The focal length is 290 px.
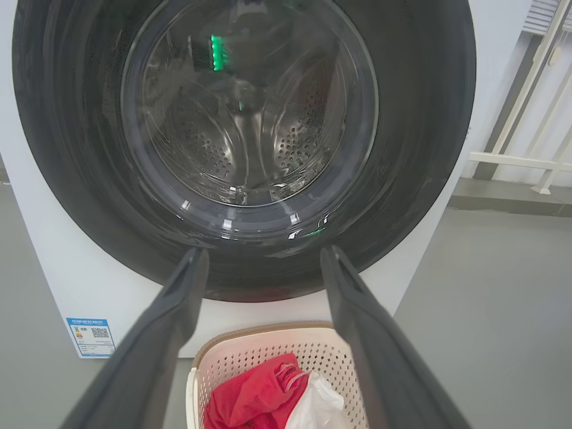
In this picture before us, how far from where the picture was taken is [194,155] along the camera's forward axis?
1.223 feet

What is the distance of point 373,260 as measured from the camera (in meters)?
0.401

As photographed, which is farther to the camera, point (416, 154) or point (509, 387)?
point (509, 387)

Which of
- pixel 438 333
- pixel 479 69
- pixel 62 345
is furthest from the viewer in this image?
pixel 438 333

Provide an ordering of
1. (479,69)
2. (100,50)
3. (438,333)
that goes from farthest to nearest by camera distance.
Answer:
(438,333) → (479,69) → (100,50)

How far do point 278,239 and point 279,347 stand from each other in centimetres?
20.7

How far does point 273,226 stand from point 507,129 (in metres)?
1.321

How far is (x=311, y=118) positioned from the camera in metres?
0.354

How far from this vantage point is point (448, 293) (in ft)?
2.720

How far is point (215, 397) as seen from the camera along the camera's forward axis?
1.378 ft

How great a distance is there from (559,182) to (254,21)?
1682mm

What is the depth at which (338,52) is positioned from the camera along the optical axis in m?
0.303

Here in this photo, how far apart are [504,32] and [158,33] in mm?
370

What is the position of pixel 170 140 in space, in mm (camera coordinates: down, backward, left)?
(-93, -355, 145)

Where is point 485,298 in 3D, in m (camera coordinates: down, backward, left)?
(0.228, -0.829, -0.543)

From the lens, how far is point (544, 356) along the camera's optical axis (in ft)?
2.211

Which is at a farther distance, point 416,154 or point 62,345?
point 62,345

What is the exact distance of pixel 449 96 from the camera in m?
0.305

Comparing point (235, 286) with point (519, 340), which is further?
point (519, 340)

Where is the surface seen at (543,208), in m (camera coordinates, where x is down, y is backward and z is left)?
(-0.027, -1.299, -1.105)

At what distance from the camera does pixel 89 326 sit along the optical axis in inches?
18.17

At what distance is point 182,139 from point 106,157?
9.0cm

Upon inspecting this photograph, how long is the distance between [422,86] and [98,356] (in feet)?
2.123
